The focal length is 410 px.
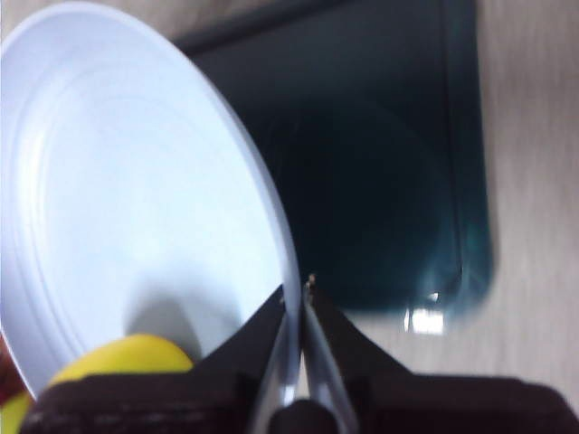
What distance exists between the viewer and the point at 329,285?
21.7 centimetres

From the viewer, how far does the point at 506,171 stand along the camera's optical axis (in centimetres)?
17.4

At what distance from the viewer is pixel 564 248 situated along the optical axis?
0.167m

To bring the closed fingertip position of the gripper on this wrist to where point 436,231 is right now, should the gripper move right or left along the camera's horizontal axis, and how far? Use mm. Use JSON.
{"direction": "right", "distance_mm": 63}

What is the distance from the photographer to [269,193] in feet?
0.367

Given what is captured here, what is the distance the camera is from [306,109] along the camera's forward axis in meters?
0.213

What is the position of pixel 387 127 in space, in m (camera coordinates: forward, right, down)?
(0.193, 0.043, -0.042)

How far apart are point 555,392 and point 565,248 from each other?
5.23 inches

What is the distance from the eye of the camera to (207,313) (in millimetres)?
169

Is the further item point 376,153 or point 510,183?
point 376,153

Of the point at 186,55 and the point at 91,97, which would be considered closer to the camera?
the point at 91,97

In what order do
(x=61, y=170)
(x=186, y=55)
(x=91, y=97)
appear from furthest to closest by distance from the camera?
1. (x=186, y=55)
2. (x=61, y=170)
3. (x=91, y=97)

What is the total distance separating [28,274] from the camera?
0.217 metres

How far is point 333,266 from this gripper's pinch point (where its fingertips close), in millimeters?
94

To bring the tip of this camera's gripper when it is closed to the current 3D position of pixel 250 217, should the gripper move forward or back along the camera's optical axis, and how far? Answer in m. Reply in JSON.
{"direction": "forward", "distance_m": 0.020}

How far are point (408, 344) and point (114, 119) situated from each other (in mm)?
170

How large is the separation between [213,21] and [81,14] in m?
0.105

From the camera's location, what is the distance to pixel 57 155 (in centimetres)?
19.5

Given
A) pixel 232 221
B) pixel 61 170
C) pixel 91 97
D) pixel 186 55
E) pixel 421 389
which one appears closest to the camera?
pixel 421 389

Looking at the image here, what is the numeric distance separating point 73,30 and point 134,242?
0.089 meters

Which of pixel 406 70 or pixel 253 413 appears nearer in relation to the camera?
pixel 253 413

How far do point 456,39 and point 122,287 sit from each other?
0.188m

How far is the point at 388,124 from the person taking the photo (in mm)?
193

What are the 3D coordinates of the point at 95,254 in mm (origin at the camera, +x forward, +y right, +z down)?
(200, -98, 19)

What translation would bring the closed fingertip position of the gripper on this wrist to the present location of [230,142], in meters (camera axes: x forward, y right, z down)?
(0.014, -0.023, -0.054)

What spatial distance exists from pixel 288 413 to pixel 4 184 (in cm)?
20.6

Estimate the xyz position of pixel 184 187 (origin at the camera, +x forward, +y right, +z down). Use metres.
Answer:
(0.160, -0.044, -0.011)
